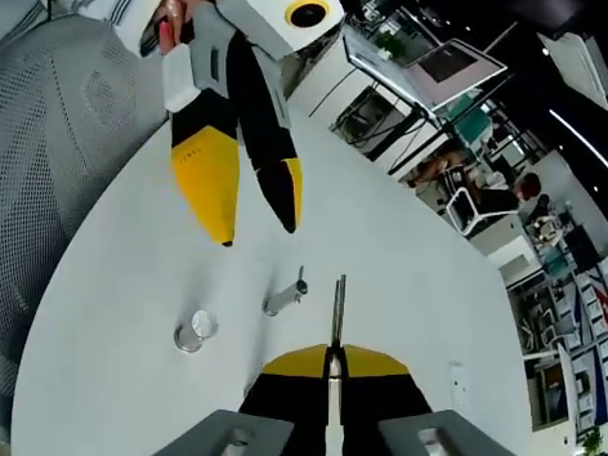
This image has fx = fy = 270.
depth of point x=273, y=253
Round it. Reply in plain English.
Answer: That's 32 centimeters.
Could you work out the distance between point x=273, y=253 and point x=536, y=320? Round it. Reply in plain English.
Answer: Roughly 501 centimeters.
State how much farther from the camera point x=536, y=320 is than point x=402, y=110. Round it. Reply in plain English.
Answer: Depth difference is 130 centimeters.
Is the camera closer to point x=183, y=160 than to point x=137, y=188? Reply YES or NO.
Answer: YES
